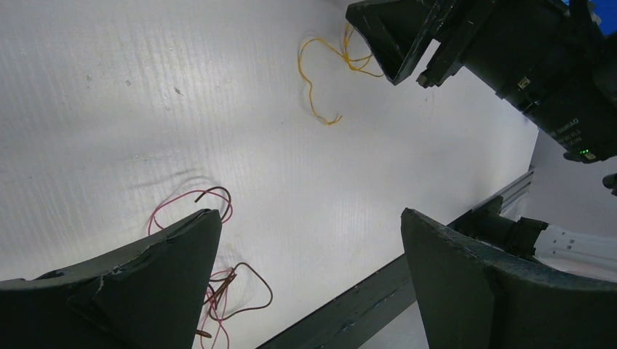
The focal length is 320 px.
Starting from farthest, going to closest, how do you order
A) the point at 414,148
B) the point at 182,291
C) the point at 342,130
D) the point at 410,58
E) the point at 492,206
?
the point at 492,206, the point at 414,148, the point at 342,130, the point at 410,58, the point at 182,291

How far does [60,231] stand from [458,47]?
28.1 centimetres

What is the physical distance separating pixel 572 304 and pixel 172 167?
9.11 inches

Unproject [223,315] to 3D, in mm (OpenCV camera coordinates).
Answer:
(-81, 135, 300)

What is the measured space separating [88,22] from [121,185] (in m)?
0.100

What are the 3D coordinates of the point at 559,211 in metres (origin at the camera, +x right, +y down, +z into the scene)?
(0.658, 0.096, 0.811)

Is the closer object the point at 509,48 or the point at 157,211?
the point at 509,48

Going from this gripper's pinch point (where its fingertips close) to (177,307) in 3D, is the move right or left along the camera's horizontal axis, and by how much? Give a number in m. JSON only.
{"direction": "left", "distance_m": 0.042}

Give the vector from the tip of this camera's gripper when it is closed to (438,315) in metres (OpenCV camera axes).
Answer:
(0.045, 0.029, -0.045)

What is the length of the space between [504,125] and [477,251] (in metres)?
0.612

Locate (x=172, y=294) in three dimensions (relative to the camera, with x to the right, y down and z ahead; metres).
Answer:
(-0.043, 0.038, 0.100)

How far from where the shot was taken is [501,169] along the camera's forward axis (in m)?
0.661

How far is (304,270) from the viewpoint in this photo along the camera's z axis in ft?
1.164

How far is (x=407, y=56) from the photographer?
229 mm

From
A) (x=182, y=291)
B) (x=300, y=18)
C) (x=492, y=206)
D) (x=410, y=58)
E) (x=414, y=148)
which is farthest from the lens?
(x=492, y=206)

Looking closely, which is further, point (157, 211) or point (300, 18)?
point (300, 18)

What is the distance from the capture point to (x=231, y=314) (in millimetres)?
303

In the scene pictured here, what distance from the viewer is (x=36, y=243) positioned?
193mm

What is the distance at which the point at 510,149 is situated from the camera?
657 mm

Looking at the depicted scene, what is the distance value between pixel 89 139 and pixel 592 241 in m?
0.691

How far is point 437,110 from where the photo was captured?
431 mm

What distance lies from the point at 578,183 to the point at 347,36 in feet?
2.606

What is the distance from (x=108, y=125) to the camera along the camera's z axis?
0.651ft

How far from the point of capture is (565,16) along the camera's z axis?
0.599 ft

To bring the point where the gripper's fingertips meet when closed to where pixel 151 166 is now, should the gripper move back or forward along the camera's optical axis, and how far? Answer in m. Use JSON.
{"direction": "forward", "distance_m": 0.072}

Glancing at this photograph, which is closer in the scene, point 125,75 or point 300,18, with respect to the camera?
point 125,75

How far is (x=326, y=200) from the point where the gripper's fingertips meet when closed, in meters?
0.195
